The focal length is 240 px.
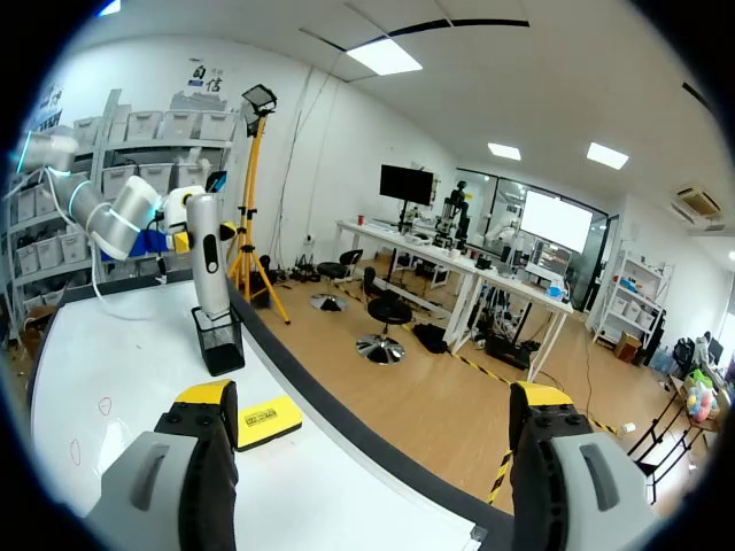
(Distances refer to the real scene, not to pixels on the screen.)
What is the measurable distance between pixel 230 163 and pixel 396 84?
235.9cm

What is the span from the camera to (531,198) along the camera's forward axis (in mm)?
1611

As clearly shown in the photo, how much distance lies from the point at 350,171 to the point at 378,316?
2372 mm

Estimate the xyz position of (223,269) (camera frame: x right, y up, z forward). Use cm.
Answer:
(-22.4, 1.8, 31.3)

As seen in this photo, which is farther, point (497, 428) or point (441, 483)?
point (497, 428)

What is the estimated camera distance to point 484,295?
2434 mm

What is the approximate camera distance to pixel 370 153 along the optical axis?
3.257 m

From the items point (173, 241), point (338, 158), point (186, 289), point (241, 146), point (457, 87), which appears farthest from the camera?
point (338, 158)

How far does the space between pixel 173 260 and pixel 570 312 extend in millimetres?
3135

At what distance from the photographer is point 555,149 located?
2.604m

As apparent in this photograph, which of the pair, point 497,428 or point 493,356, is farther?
point 493,356

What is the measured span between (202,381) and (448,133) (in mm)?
4909

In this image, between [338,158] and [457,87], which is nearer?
[457,87]

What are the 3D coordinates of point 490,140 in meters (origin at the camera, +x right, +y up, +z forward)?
(2.121, 2.537, 3.466)

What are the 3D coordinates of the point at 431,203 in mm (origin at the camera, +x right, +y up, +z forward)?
(591, 792, 2348)

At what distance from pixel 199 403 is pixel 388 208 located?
4151mm

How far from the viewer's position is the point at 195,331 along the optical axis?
1.342 ft

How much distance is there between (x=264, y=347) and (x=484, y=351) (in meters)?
2.073

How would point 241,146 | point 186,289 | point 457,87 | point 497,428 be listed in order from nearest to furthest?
1. point 186,289
2. point 497,428
3. point 241,146
4. point 457,87

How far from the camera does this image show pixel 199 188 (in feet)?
1.035

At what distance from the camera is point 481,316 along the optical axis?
2538mm

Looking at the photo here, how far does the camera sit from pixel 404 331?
215.0 centimetres

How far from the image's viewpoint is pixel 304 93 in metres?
2.142
